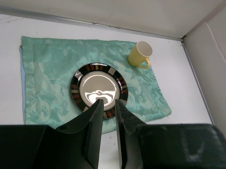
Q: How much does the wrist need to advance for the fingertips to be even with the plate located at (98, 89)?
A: I'd say 24.2 cm.
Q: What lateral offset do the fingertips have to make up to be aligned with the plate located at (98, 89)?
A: 5.3 cm left to line up with the plate located at (98, 89).
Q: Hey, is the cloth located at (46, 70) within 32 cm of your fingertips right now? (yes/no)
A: no
